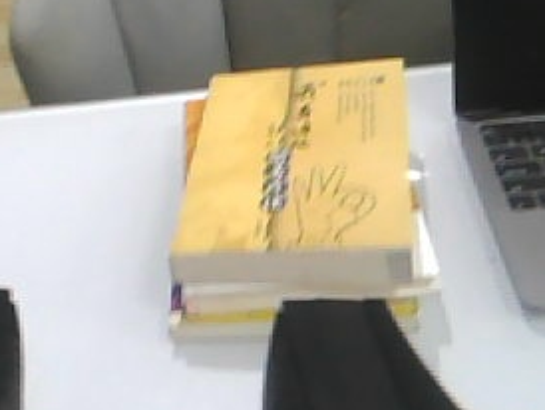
<question>Please estimate how far pixel (428,188) lies from pixel (376,32). Use centimeters.</question>
<answer>37.8</answer>
<question>What distance is pixel (319,293) from the camera at? Use centimeters.</question>
<answer>60.4</answer>
<question>Figure out whether pixel (428,188) or pixel (410,62) is nearer the camera.</question>
<answer>pixel (428,188)</answer>
<question>Find the depth of pixel (120,275). Use centimeters.</question>
<answer>68.0</answer>
<question>Need depth of pixel (185,42) from the camera. Use centimeters.</question>
<answer>110.5</answer>
